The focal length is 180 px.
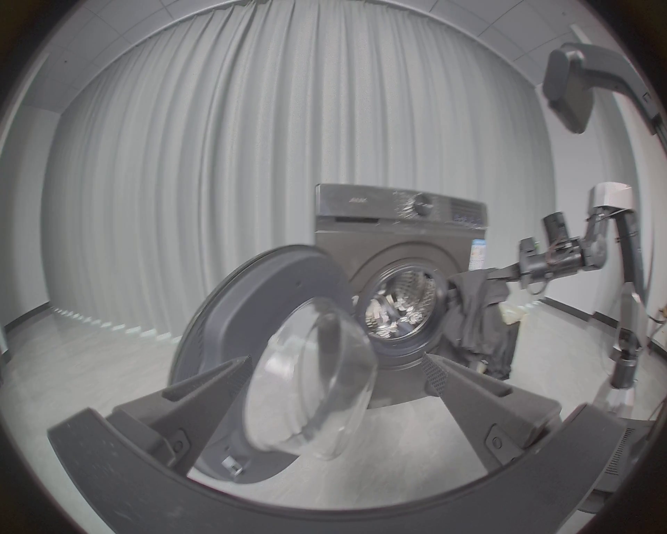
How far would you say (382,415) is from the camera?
607 mm

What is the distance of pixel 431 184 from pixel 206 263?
1.435 m

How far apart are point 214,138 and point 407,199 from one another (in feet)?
3.531

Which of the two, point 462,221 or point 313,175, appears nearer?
point 462,221

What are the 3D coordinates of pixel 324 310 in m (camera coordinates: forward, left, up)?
(0.307, 0.015, -0.077)

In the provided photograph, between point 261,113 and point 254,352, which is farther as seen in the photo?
point 261,113

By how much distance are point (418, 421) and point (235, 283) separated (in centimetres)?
86.0

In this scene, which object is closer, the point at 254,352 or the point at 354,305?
the point at 254,352

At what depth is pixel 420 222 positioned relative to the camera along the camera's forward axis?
48.2cm

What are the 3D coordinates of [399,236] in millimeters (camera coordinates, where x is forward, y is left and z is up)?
(489, -187, 85)

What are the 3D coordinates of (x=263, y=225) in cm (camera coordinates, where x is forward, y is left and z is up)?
(93.3, 38.1, 22.3)

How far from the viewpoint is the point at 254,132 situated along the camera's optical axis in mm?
807

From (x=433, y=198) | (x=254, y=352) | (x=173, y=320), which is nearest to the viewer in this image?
(x=254, y=352)

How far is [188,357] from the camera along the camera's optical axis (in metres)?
0.132

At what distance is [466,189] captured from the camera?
1.012 meters

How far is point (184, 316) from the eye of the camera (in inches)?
37.14

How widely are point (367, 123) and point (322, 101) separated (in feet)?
0.983

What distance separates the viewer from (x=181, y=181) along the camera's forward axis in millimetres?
783

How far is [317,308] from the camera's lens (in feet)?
0.954

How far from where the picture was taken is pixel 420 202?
461 millimetres

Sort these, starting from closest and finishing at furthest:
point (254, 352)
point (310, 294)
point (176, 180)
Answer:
point (254, 352) < point (310, 294) < point (176, 180)

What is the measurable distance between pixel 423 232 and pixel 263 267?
46.2 cm

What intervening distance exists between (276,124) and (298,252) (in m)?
0.991
